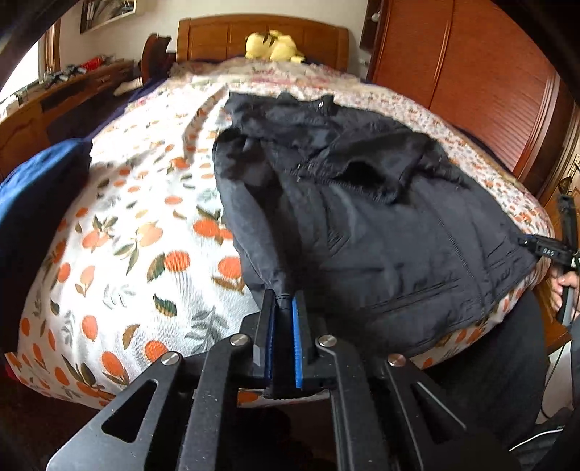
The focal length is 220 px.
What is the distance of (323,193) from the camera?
20.4cm

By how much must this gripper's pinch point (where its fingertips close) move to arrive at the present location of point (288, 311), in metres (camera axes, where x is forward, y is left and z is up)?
(-0.021, -0.003, 0.001)

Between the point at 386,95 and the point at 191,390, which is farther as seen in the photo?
the point at 386,95

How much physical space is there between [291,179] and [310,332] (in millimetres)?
176

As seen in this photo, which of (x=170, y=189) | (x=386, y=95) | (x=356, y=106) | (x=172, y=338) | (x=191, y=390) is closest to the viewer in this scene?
(x=191, y=390)

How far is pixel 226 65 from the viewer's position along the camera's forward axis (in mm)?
1092

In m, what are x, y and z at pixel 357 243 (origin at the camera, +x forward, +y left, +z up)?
(0.167, -0.057, 0.001)

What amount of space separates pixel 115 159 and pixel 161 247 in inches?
11.05

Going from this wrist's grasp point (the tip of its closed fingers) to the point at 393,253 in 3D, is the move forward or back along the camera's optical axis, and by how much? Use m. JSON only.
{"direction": "forward", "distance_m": 0.034}

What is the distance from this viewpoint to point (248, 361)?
70 millimetres

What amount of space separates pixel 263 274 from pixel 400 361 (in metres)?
0.084

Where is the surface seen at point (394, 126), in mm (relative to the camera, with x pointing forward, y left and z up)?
(487, -297, 314)

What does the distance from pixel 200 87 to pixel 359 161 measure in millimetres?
821

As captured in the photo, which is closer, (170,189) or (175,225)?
(175,225)

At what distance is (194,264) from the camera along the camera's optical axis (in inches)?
6.04

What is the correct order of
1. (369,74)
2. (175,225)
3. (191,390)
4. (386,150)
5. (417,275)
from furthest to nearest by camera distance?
(369,74)
(386,150)
(175,225)
(417,275)
(191,390)

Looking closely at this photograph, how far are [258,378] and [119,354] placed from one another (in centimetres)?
11.5

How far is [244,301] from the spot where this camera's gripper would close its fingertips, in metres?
0.027

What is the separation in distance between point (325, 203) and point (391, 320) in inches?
4.42

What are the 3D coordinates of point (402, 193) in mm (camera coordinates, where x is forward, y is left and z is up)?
(229, -137, 59)

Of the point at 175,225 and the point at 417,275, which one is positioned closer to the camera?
the point at 417,275

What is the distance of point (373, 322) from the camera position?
0.131 m

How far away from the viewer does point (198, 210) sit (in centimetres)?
20.3

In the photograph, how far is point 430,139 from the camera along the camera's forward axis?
39.2 cm

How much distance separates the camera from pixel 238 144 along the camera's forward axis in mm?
298

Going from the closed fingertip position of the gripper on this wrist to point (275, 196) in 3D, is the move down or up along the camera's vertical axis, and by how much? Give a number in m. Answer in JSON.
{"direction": "up", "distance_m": 0.077}

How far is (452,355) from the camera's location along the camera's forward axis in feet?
0.485
